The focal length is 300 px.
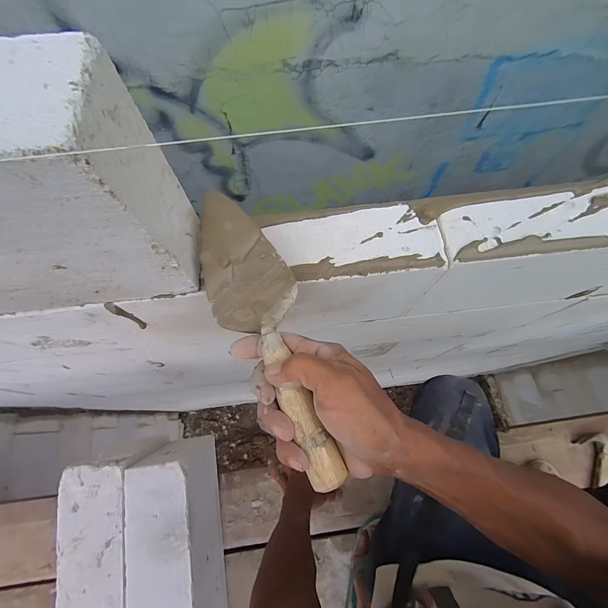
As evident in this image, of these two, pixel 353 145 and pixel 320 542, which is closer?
pixel 320 542

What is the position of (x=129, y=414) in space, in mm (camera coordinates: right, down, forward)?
(-1046, 661, 1774)

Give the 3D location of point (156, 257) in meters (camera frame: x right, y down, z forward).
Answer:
(-0.129, -0.041, 0.258)

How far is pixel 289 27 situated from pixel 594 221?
823 mm

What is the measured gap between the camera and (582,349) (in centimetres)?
127.9

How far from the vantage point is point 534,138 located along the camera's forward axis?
1220 mm

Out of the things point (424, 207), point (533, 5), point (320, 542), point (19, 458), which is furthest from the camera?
point (19, 458)

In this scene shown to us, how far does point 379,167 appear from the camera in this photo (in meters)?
1.214

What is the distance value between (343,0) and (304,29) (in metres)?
0.108

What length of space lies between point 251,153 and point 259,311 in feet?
3.254

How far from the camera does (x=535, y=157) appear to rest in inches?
52.02

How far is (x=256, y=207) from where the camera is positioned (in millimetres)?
1332

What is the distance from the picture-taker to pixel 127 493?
19.05 inches

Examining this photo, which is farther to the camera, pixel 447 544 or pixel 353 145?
pixel 353 145

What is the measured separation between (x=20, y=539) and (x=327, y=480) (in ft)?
2.800

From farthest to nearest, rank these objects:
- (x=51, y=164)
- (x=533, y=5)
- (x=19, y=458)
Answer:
(x=19, y=458) → (x=533, y=5) → (x=51, y=164)

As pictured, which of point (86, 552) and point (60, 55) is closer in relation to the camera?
point (60, 55)

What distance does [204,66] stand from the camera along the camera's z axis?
0.818m

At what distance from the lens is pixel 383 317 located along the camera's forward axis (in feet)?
1.755

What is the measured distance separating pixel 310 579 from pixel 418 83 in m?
1.250

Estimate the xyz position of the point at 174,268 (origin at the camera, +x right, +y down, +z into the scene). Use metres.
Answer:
(-0.122, -0.034, 0.280)

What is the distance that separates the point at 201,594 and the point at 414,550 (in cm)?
36.8

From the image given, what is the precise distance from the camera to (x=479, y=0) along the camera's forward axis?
75.9cm
